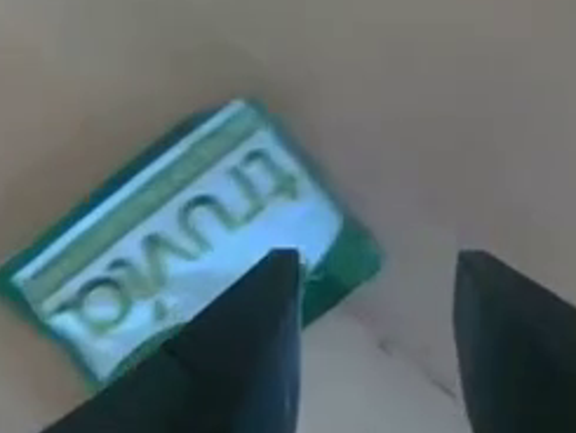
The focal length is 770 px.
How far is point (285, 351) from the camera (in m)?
0.07
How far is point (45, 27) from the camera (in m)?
0.12
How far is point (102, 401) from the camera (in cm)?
6.0
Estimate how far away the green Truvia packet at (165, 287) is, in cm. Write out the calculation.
Real span ≈ 4.9 cm
Endpoints: (77, 359), (313, 169)
Apparent span = √((313 - 77)² + (359 - 169)²) = 303 px
Depth = focal length · real span / apparent span = 770 · 4.9 / 303 = 12.5 cm
